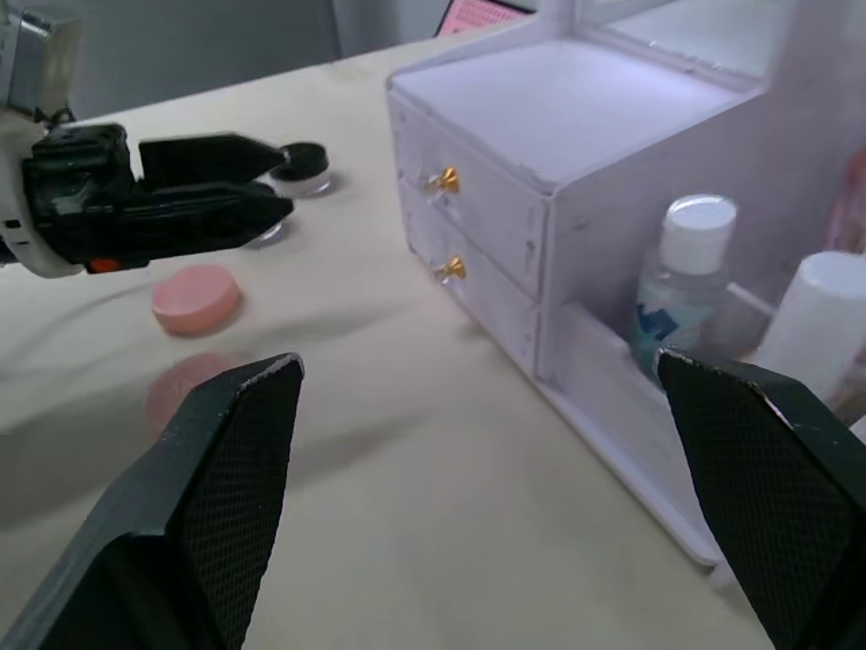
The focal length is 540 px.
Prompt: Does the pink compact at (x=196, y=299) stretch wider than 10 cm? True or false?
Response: false

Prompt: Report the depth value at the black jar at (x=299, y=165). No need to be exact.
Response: 17 in

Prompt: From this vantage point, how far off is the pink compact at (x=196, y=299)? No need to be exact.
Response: 13 in

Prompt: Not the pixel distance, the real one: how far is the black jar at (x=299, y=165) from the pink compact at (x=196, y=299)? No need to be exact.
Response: 6 in

